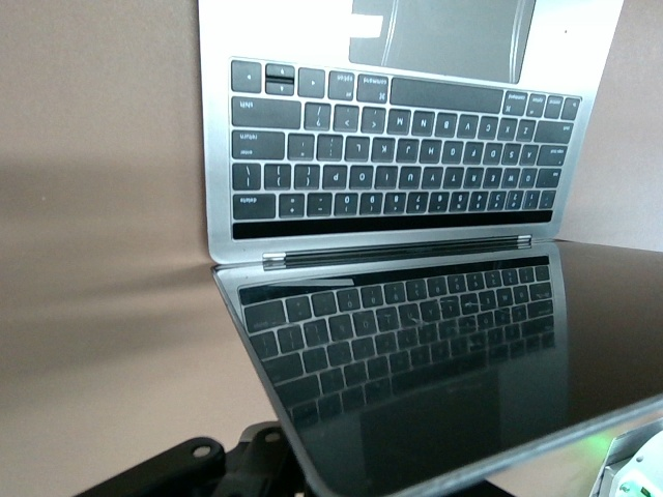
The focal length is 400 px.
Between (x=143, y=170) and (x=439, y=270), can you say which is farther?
(x=439, y=270)

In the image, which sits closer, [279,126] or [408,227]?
[279,126]

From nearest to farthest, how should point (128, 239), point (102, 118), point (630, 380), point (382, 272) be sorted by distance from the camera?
point (630, 380) → point (102, 118) → point (128, 239) → point (382, 272)

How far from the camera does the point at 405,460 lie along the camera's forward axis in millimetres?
103

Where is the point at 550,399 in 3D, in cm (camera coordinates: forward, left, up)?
(13.5, -7.3, -5.0)

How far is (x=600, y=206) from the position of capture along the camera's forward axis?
37.5cm

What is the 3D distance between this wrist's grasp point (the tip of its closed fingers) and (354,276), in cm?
10.4

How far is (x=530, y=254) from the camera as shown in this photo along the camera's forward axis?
1.064ft

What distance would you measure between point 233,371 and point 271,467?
0.658ft

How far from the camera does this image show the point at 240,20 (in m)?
0.210

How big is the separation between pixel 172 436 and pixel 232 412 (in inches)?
1.76

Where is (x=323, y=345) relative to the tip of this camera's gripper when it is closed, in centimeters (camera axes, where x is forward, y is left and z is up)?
(0.8, -0.6, 2.3)

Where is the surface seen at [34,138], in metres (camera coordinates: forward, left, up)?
(0.199, 0.150, 0.057)

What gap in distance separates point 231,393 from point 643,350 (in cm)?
25.2

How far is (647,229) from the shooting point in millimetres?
416

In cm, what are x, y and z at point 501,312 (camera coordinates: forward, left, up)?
(20.8, -8.7, -3.1)

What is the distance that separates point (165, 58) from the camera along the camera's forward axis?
8.16 inches

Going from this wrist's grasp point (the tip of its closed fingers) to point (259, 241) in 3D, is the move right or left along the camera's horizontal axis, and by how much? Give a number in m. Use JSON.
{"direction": "left", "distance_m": 0.038}

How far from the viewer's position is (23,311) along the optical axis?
0.736 ft

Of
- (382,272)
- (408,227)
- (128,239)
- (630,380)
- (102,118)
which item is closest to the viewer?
(630,380)

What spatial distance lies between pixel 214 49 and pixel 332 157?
0.090 metres

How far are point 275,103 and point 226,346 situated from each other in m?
0.165

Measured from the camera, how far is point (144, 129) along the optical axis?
21.5cm

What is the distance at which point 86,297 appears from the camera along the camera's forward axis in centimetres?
23.5

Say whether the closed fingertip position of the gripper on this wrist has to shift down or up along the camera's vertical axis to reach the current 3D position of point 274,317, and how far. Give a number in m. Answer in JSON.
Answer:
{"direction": "up", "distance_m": 0.031}

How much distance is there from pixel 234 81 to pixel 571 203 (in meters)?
0.307
